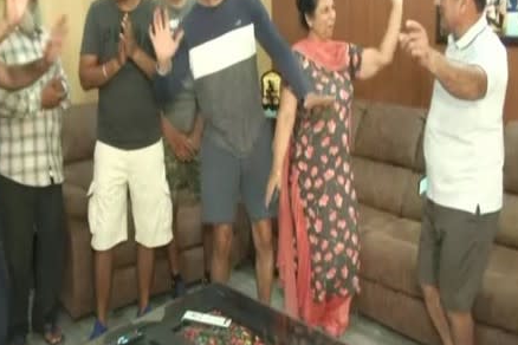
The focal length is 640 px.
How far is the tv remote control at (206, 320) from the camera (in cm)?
201.8
